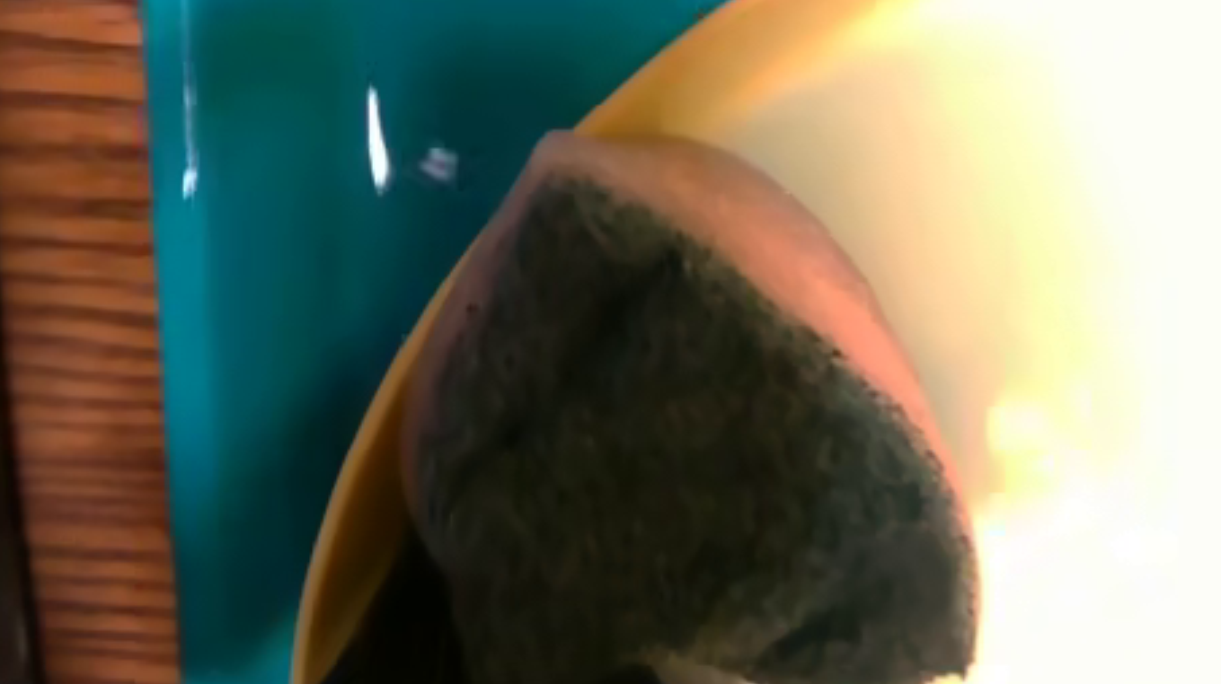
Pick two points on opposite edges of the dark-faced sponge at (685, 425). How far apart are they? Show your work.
Physical span ≈ 4.7 cm
Edges: (676, 142), (694, 661)
Span in the image = sqrt((694 - 676)^2 + (661 - 142)^2) = 519 px
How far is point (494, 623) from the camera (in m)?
0.07
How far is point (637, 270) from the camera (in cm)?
7.2
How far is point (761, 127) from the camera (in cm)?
9.1
